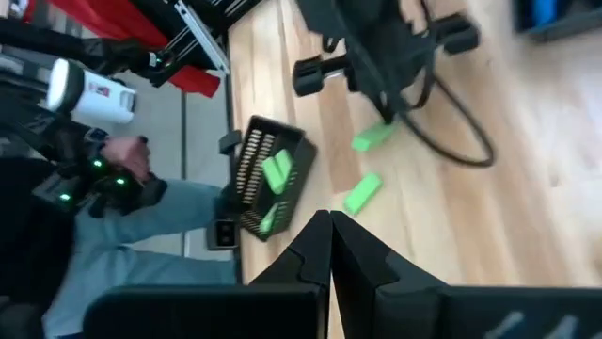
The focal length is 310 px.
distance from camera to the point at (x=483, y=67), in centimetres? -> 31.8 centimetres.
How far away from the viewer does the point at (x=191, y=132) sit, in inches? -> 86.2 inches.
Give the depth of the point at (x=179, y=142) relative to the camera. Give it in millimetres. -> The point at (x=179, y=142) sits about 2269 millimetres away.
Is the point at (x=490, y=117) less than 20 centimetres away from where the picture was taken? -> No
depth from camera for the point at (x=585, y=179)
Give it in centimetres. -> Depth: 25.4 centimetres.
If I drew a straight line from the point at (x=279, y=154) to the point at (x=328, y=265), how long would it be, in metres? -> It comes to 0.396 metres.
